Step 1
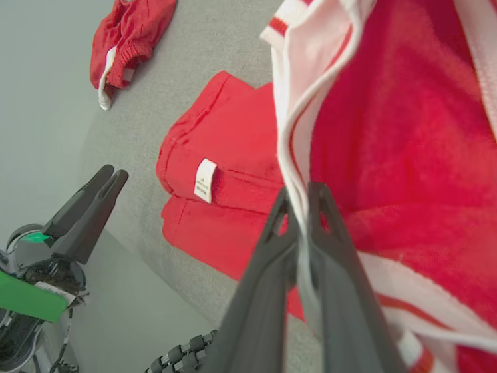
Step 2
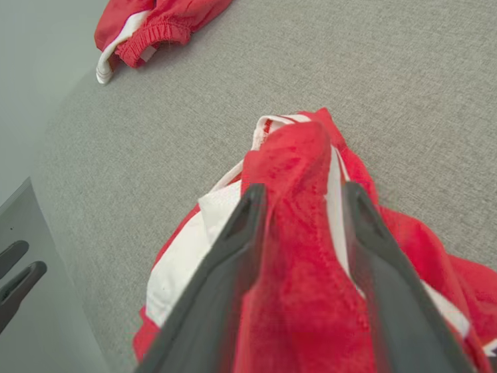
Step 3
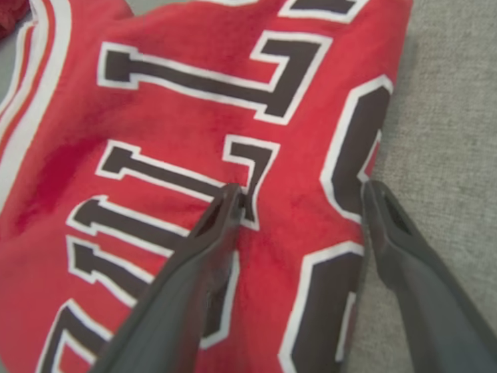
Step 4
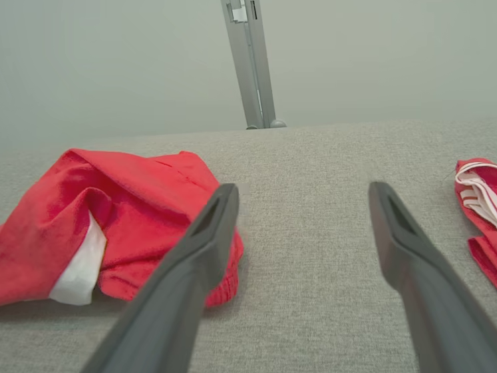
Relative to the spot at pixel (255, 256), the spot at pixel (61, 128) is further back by 64.0cm.
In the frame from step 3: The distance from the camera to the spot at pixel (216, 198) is 9.9cm.
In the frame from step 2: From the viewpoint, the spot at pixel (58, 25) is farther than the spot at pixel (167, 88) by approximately 49.4cm.
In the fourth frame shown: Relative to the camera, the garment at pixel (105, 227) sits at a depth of 24.3cm.
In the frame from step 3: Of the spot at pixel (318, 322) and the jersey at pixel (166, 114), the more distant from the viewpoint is the jersey at pixel (166, 114).
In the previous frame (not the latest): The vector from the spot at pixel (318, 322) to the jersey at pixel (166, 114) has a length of 7.8cm.
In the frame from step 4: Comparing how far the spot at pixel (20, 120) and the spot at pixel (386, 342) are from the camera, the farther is the spot at pixel (20, 120).
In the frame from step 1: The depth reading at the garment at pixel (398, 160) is 13.0cm.
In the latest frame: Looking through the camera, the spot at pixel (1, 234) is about 24.3cm away.
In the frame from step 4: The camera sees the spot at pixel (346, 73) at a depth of 67.4cm.
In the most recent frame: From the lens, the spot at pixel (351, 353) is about 18.5cm away.
